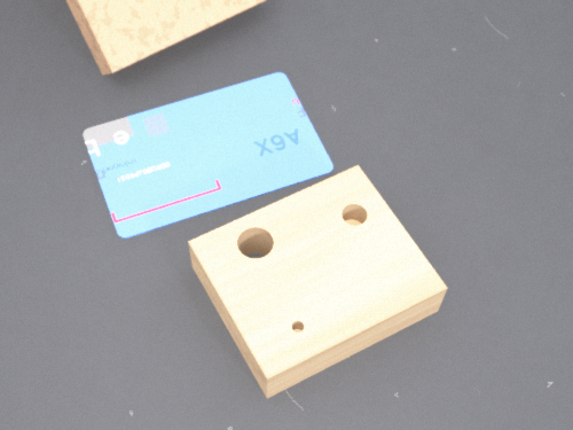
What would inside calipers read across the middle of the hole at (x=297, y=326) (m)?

about 0.004 m

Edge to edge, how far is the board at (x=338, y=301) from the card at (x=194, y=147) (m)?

about 0.012 m

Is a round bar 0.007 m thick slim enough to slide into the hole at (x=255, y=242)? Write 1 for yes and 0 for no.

1

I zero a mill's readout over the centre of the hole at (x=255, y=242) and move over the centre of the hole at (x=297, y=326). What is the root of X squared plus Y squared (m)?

about 0.034 m

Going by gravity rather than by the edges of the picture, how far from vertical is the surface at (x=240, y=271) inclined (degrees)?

about 90°

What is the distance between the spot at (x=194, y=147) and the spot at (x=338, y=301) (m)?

about 0.093 m

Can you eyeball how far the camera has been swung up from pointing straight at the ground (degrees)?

about 33°

